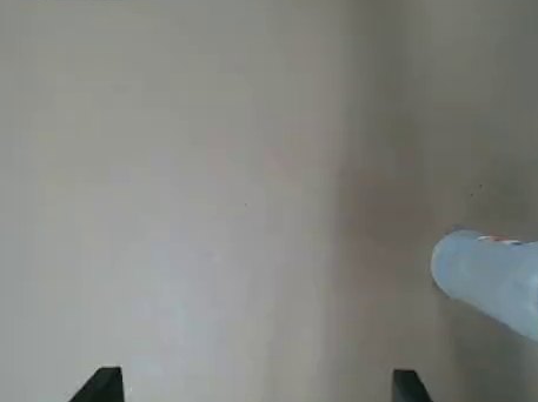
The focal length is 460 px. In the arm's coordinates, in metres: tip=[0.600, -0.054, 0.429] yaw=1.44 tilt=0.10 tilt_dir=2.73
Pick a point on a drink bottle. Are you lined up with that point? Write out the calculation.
Drink bottle: pixel (531, 287)
Going straight down, the gripper lands at: (274, 258)
Offset right in the picture ~ 0.216 m
Offset up in the picture ~ -0.006 m
Picture right, in the arm's axes = (cos(yaw), sin(yaw)) = (cos(1.44), sin(1.44)) = (0.130, 0.991)
Picture up, in the arm's axes = (-sin(yaw), cos(yaw)) = (-0.991, 0.130)
Move = offset right * picture right + offset up * picture up = 0.216 * (0.130, 0.991) + (-0.006) * (-0.991, 0.130) = (0.034, 0.213) m
Goal = tip + move = (0.600, -0.054) + (0.034, 0.213) = (0.634, 0.159) m
Length of the move = sqrt(0.034**2 + 0.213**2) = 0.216 m
Lined up (within 0.02 m)? 0.216 >= 0.02, so no
